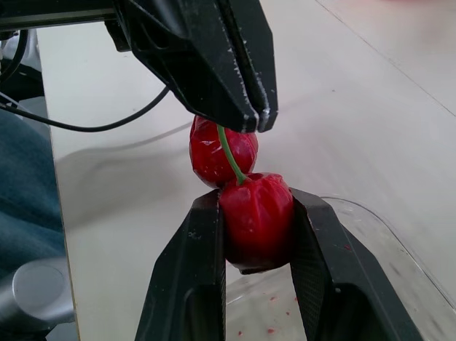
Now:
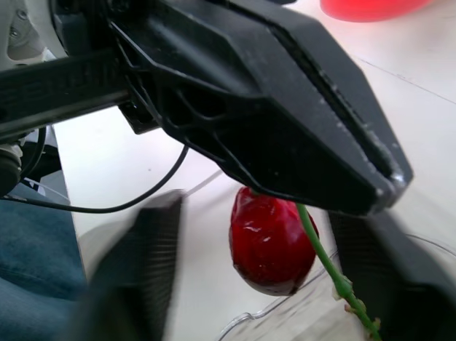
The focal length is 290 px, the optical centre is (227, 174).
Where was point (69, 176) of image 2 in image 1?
[52, 101]
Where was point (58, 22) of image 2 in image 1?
out of view
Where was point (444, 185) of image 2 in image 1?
[401, 167]
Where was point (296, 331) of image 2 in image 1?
hidden
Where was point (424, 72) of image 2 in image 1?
[413, 60]
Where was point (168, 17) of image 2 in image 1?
out of view
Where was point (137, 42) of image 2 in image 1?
out of view
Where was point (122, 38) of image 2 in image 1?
out of view
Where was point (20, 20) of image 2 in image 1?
out of view
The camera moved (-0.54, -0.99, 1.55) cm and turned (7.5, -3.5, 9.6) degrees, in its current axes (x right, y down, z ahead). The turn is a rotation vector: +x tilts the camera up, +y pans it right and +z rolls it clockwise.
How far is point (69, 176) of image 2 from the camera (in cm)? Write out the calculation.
In image 1: (52, 101)
Lens distortion: small
Corrected for the turn = (52, 101) rotated by (-7.5, 3.5, -9.6) degrees = (72, 169)
Parallax in y = 169 - 176 = -7 px, too small to triangulate
Depth by eye ~ 37.7 cm
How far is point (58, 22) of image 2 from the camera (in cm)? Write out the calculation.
In image 1: out of view, so can't triangulate
Depth by eye ~ 7.7 cm
